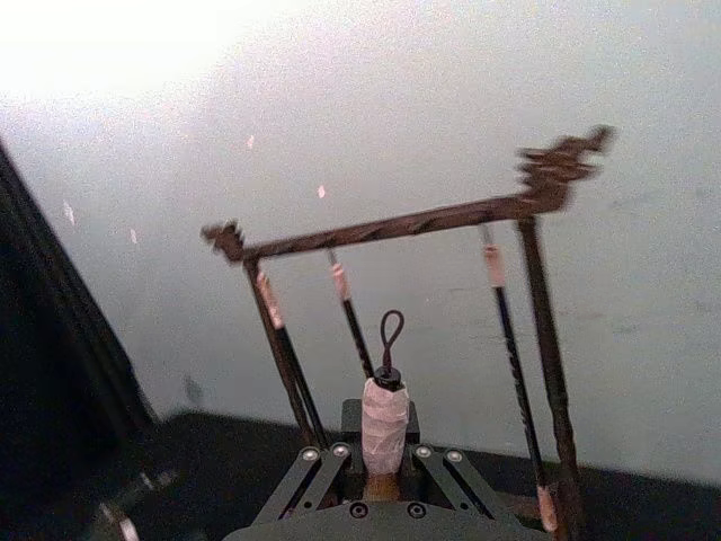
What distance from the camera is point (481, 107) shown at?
0.40 meters

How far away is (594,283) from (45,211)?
98.8 cm

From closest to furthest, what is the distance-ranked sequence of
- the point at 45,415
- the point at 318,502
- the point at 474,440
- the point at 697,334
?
the point at 318,502 → the point at 697,334 → the point at 474,440 → the point at 45,415

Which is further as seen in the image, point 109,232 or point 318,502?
point 109,232

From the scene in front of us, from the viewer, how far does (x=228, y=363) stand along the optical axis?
0.77 metres

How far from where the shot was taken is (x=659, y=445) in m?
0.44

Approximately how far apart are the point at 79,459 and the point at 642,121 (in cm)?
108.4

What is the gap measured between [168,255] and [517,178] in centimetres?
56.9

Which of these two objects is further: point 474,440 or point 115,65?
point 115,65

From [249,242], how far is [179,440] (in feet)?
1.42

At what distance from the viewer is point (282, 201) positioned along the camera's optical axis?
562 mm

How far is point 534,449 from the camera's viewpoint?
0.30 metres

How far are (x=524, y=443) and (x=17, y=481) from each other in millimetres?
885

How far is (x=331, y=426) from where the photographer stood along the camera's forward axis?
27.31 inches

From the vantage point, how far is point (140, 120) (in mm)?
638

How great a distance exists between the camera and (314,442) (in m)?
0.45

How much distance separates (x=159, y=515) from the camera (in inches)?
24.56

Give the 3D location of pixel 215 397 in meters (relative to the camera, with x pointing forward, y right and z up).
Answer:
(0.844, -0.271, -0.241)

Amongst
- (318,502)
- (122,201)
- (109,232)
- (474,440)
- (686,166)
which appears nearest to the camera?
(318,502)

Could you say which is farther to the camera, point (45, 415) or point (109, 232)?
point (45, 415)

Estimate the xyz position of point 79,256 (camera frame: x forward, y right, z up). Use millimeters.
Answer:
(894, -566, 30)

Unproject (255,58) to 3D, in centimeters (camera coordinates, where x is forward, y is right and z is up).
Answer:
(49.8, -11.6, 24.1)

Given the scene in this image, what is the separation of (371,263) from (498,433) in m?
0.26
